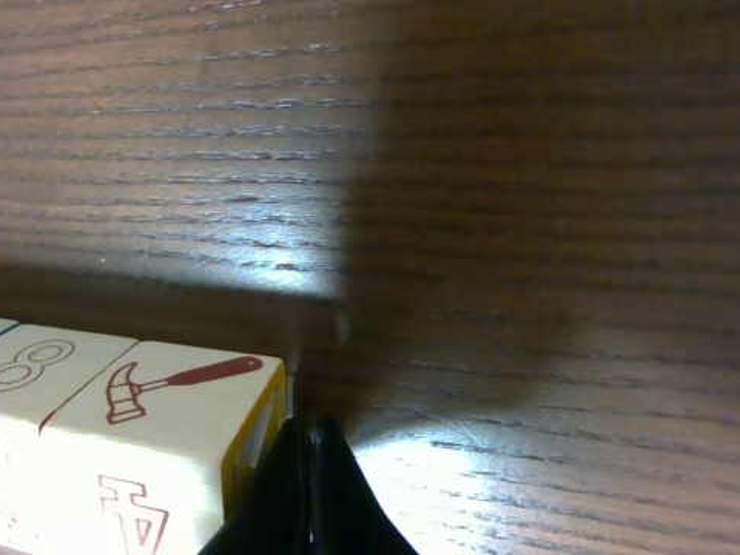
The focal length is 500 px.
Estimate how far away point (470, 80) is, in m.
0.070
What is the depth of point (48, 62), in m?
0.086
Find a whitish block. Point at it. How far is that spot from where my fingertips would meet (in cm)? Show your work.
Where the fingertips would meet: at (298, 459), depth ≈ 9.5 cm
Whitish block: at (161, 433), depth ≈ 7.5 cm
Forward = object depth - fingertip depth = 7.5 - 9.5 = -2.0 cm
Right of the fingertips ≈ -2.0 cm
Down from the fingertips ≈ -1.1 cm
Distance = √(forward² + right² + down²) = √((-2.0)² + (-2.0)² + (-1.1)²) = 3.0 cm
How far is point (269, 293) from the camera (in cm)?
9.0
